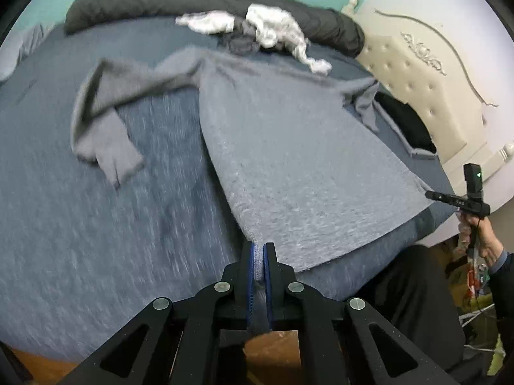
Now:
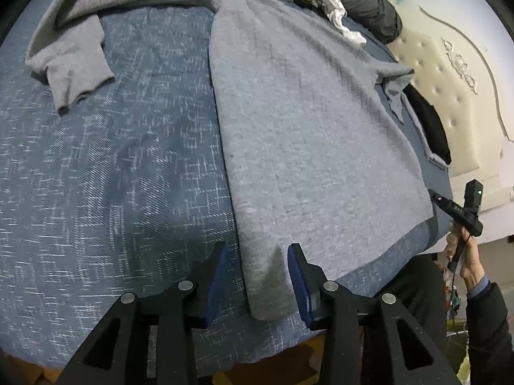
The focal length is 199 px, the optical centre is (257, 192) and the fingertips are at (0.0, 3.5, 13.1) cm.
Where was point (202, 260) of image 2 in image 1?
[232, 263]
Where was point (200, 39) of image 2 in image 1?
[193, 120]
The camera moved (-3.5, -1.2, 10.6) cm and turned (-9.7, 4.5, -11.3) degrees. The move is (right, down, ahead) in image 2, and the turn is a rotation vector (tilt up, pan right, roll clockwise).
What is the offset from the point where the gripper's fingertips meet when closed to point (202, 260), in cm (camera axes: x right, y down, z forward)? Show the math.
Match in image 1: (232, 263)
Lens distortion: small
Corrected for the turn = (232, 263) rotated by (9.7, -4.5, 11.3) degrees = (207, 220)
Parallax in y = 220 − 260 = -40 px
Pixels from centre = 220 − 192 = 28 px
Depth = (focal length × move down − pixels from centre × move ahead) ÷ parallax = (199 × (-1.2) − 28 × 10.6) ÷ (-40) = (-238.8 − 296.8) ÷ (-40) = -535.6 ÷ (-40) = 13.4 cm
Right of the camera ≈ -4.0 cm
Down from the camera ≈ 4.9 cm
Offset = (right, down, depth) − fingertips = (-4.0, 4.9, 13.4) − (0.0, 3.5, 13.1) = (-4.0, 1.4, 0.3) cm
Is that point where the fingertips would close? maybe
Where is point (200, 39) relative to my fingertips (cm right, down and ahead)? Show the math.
Match in image 1: (193, 120)
Lens distortion: too large to triangulate
Depth ≈ 19.1 cm
Right of the camera ≈ -7.4 cm
Down from the camera ≈ -19.7 cm
Offset = (right, down, depth) − fingertips = (-7.4, -19.7, 19.1) − (0.0, 3.5, 13.1) = (-7.4, -23.2, 6.0) cm
Is that point where the fingertips would close? no
